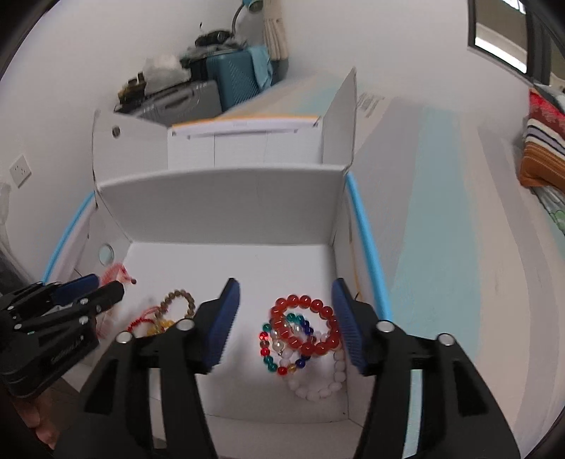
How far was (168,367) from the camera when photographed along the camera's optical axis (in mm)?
51

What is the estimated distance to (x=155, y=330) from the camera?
200 millimetres

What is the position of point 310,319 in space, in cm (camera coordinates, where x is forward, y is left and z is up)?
(22.1, -2.4, -9.6)

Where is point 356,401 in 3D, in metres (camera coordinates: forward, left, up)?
(0.133, -0.057, -0.143)

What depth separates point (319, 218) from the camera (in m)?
0.255

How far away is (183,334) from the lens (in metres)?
0.067

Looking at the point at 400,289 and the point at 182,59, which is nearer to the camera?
the point at 400,289

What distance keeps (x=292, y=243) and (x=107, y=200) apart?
10.92 inches

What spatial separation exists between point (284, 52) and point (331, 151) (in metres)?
1.007

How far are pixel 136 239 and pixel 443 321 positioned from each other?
461 mm

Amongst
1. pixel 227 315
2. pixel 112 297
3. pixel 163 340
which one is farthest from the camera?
pixel 112 297

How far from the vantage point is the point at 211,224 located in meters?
0.266

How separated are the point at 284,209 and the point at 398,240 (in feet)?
0.584

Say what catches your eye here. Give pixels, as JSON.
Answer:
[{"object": "white bead bracelet", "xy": [318, 385]}, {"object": "multicolour bead bracelet", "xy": [283, 350]}]

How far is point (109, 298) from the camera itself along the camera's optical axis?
123 mm

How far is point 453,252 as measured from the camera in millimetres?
272

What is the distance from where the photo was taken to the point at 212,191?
22.8cm

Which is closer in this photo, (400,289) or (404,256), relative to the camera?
(400,289)
